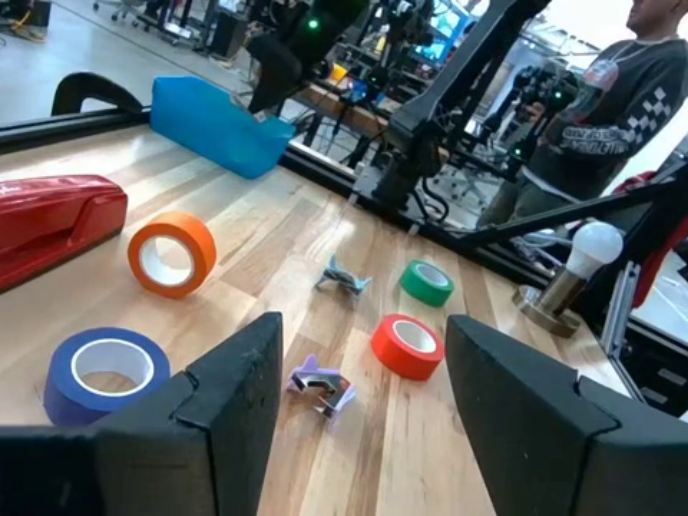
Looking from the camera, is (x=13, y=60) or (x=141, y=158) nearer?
(x=141, y=158)

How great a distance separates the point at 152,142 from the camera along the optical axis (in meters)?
0.61

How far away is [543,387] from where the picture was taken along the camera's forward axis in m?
0.07

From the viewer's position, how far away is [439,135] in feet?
2.28

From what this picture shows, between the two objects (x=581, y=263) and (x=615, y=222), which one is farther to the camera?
(x=615, y=222)

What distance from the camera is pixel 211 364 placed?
2.98 inches

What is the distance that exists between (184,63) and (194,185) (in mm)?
4229

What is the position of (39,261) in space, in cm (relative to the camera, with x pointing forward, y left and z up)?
(30.8, 20.9, -0.2)

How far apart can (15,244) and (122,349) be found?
0.10m

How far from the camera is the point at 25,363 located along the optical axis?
0.25 meters

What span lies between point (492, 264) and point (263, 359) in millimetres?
743

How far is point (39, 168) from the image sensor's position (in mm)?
431

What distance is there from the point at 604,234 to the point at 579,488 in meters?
0.65

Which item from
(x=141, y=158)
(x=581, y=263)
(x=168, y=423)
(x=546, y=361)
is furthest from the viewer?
(x=581, y=263)

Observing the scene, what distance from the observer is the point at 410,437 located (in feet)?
1.13

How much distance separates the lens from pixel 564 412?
0.07 metres

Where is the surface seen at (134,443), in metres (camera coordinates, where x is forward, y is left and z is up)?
(0.038, 0.018, -0.016)

